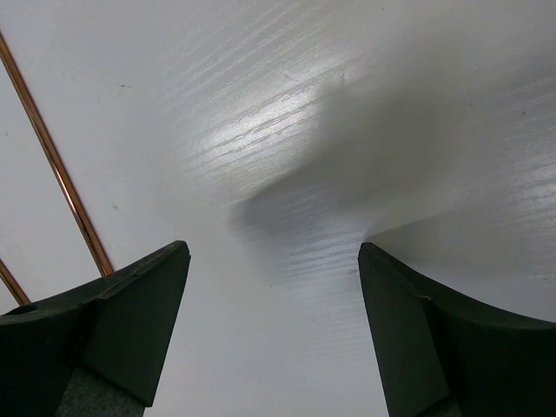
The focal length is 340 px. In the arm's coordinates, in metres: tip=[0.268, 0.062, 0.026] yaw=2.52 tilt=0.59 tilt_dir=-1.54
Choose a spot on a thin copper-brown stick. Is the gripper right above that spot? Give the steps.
Thin copper-brown stick: at (70, 193)
Where the gripper would land: (286, 234)
Offset right in the picture: about -0.142 m
Offset up in the picture: about 0.002 m
Picture right, in the arm's axes = (cos(yaw), sin(yaw)) = (cos(2.52), sin(2.52)) = (-0.813, 0.582)
Picture up, in the arm's axes = (-sin(yaw), cos(yaw)) = (-0.582, -0.813)
Move = offset right * picture right + offset up * picture up = -0.142 * (-0.813, 0.582) + 0.002 * (-0.582, -0.813) = (0.114, -0.084) m
New position = tip + move = (0.268, 0.062) + (0.114, -0.084) = (0.382, -0.022) m
Distance to move = sqrt(0.114^2 + (-0.084)^2) = 0.142 m
Lined up (within 0.02 m)? 0.142 >= 0.02, so no
